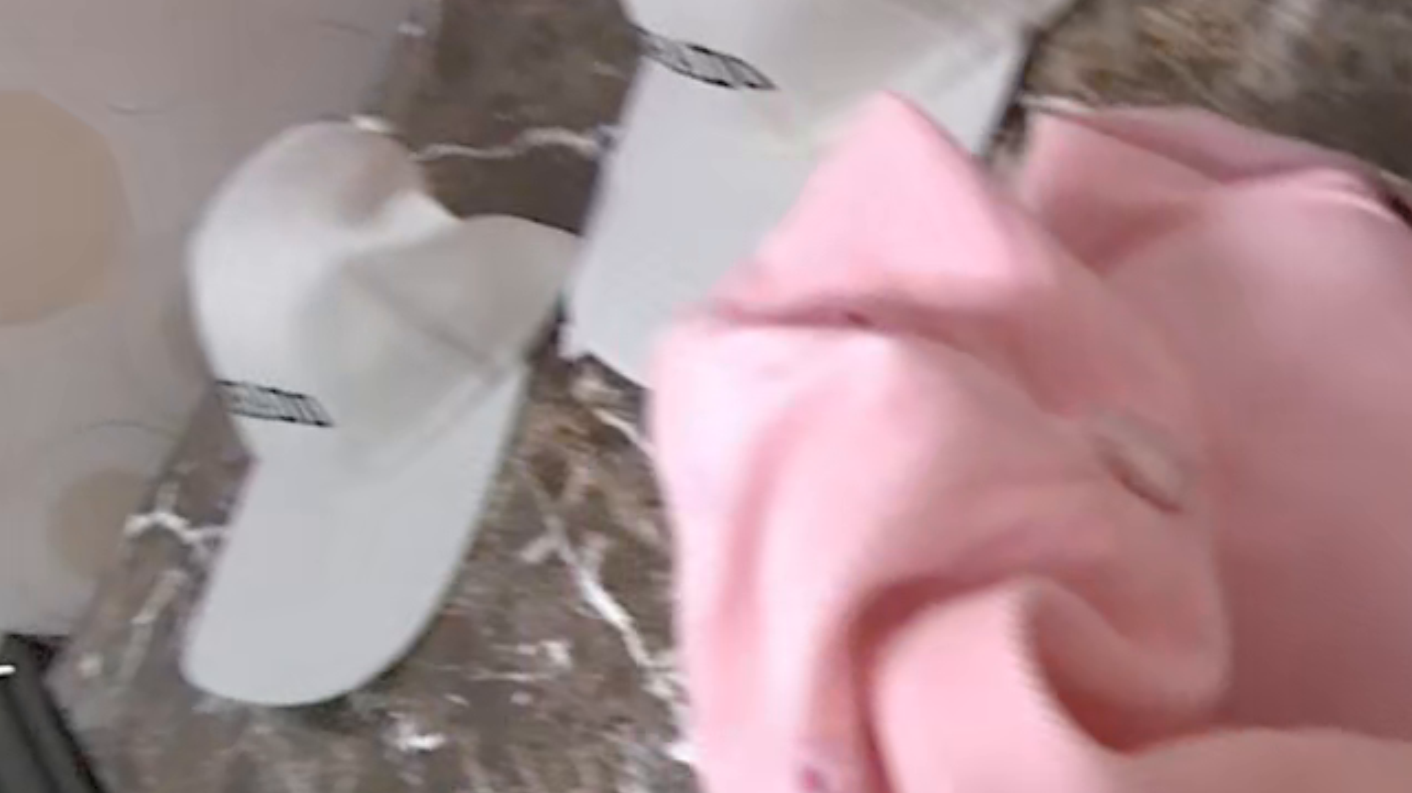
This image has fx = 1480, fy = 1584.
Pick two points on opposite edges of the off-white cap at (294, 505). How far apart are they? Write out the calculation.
Real span ~ 20.9 cm
Opposite edges: (229, 697), (413, 162)
Span in the image = sqrt((413 - 229)**2 + (697 - 162)**2) = 566 px
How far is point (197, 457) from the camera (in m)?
0.686
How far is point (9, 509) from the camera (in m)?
0.736
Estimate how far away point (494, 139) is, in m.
0.617
